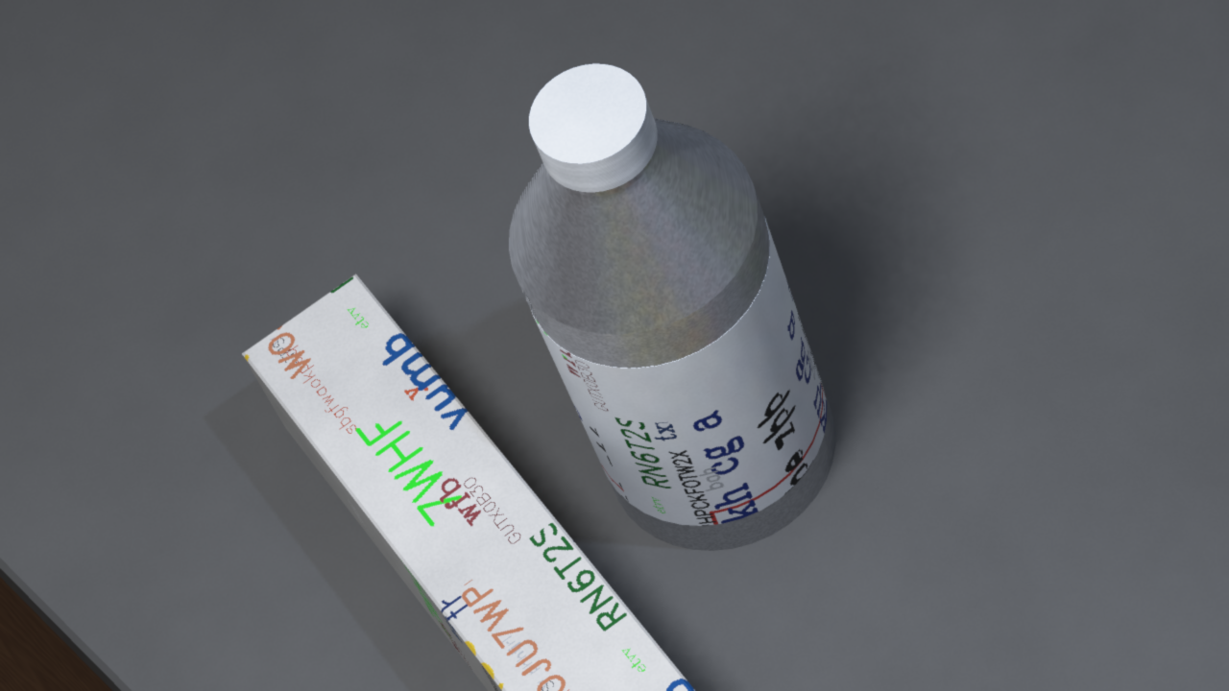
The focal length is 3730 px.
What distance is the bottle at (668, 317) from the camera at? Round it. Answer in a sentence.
The estimated depth of the bottle at (668, 317) from the camera is 0.95m.
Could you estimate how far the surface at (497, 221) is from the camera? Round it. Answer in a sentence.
From the lens, the surface at (497, 221) is about 1.13m away.
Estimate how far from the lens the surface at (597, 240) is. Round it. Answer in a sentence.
The distance between the camera and the surface at (597, 240) comes out to 0.94m.
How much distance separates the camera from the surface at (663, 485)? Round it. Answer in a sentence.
The distance between the camera and the surface at (663, 485) comes out to 1.02m.
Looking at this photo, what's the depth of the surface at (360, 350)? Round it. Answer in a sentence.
Along the camera's viewing axis, the surface at (360, 350) is 1.06m out.
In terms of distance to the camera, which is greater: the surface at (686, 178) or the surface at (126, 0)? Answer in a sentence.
Of the two, the surface at (686, 178) and the surface at (126, 0), the farther is the surface at (126, 0).
